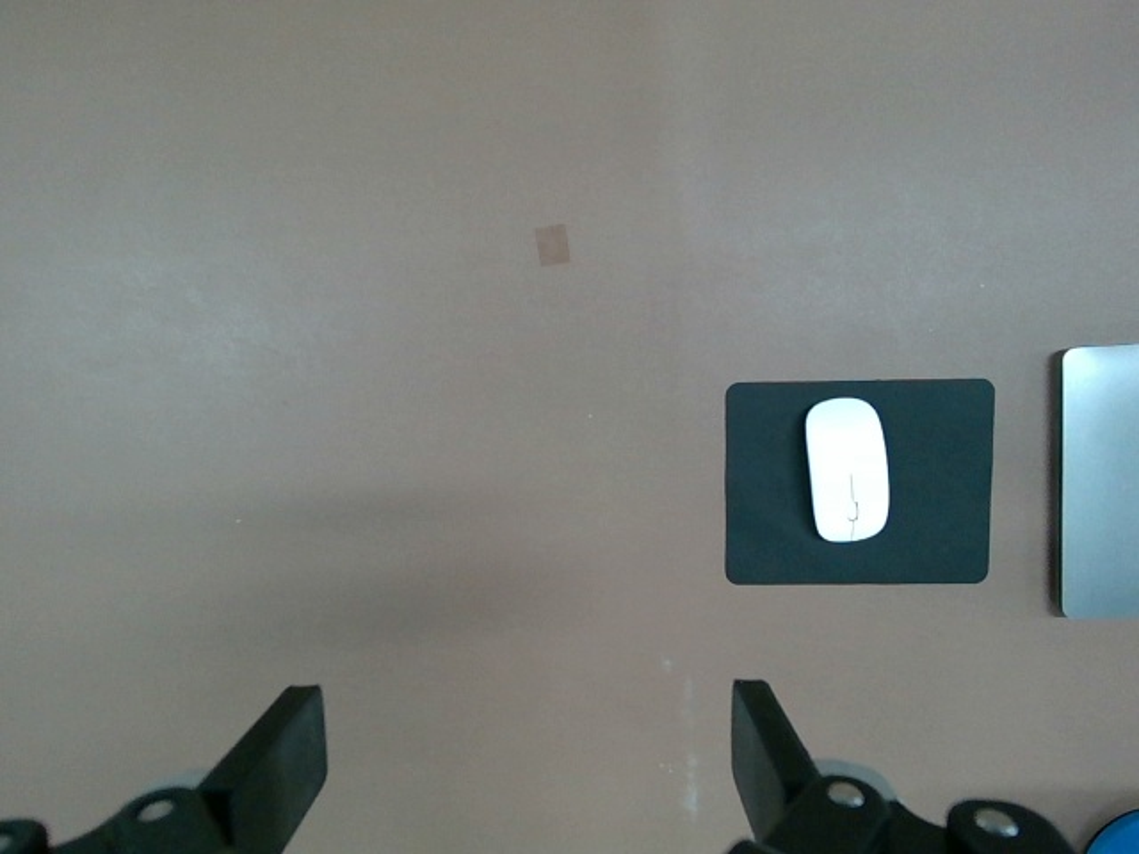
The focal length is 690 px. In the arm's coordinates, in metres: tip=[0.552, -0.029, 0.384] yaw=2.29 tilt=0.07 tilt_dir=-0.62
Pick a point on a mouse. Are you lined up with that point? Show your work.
Mouse: pixel (848, 463)
Spot straight below the gripper: (596, 461)
Error right in the image ≈ 0.192 m
Error up in the image ≈ -0.001 m
Image right, in the arm's axes = (cos(yaw), sin(yaw)) = (cos(2.29), sin(2.29)) = (-0.659, 0.752)
Image up, in the arm's axes = (-sin(yaw), cos(yaw)) = (-0.752, -0.659)
Move = error right × image right + error up × image up = 0.192 × (-0.659, 0.752) + (-0.001) × (-0.752, -0.659) = (-0.126, 0.145) m
Target = tip + move = (0.552, -0.029) + (-0.126, 0.145) = (0.426, 0.116) m
Length of the move = √((-0.126)² + 0.145²) = 0.192 m
Lined up (within 0.02 m)? 0.192 ≥ 0.02, so no
